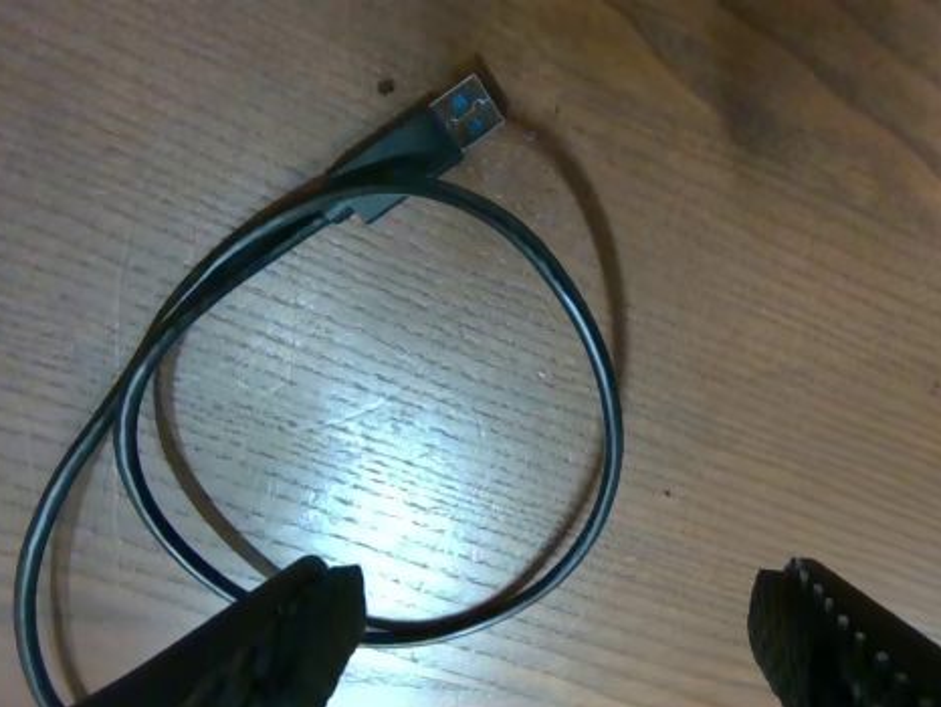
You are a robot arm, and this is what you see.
Looking through the gripper camera, what's the vertical distance between the gripper's aim line and the pale brown board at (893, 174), in m? Leave out the unit. Use signs: + is up.
Answer:
0.043
Estimate depth: the pale brown board. Measure in m. Leave out the unit.
Answer:
0.167
Work out how far left or right the pale brown board is from the claw. Measure in m. Leave out the unit. Positive means right.
Answer:
0.086
